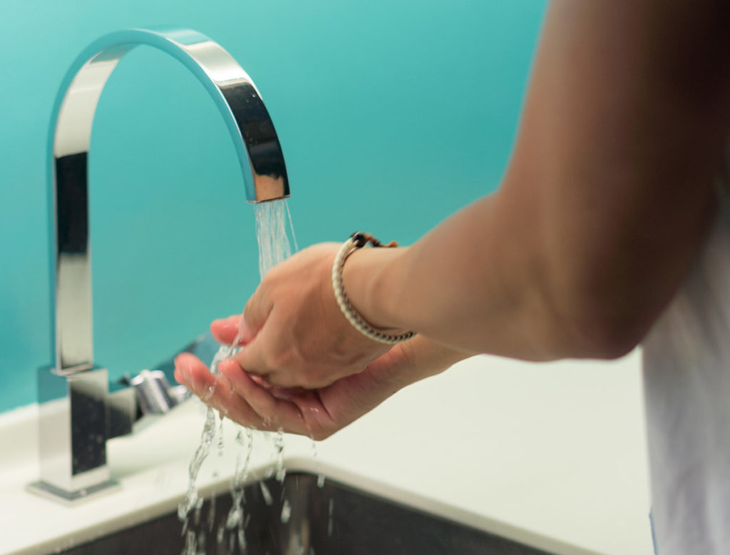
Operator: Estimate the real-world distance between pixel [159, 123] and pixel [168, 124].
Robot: 11 millimeters
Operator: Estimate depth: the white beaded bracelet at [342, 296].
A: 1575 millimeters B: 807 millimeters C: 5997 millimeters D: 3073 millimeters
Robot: B
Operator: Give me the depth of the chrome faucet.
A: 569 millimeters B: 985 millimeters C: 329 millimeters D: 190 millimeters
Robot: B
